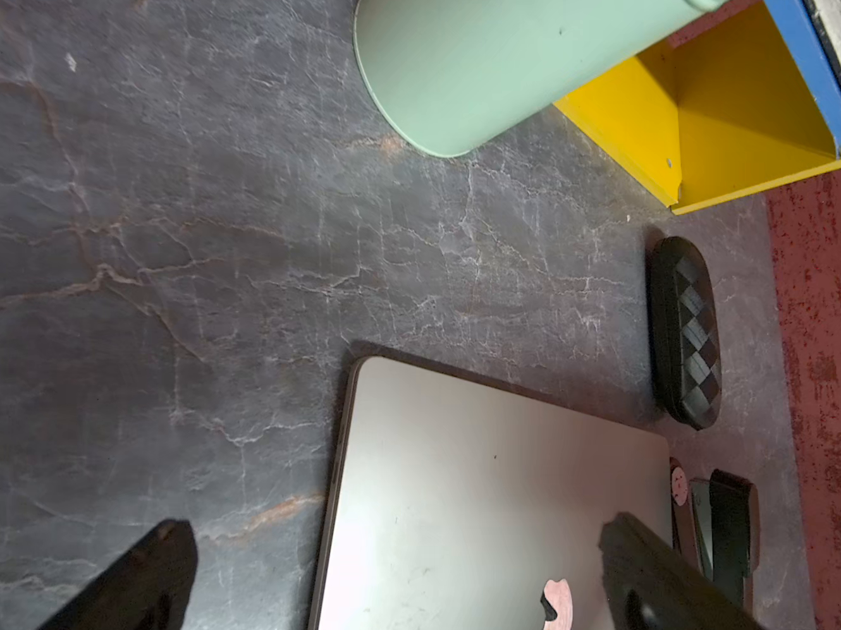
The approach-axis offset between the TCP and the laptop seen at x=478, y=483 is 97 mm.
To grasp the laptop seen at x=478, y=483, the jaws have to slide right.
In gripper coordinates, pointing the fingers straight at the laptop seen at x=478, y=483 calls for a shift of 44 mm right and 97 mm down.
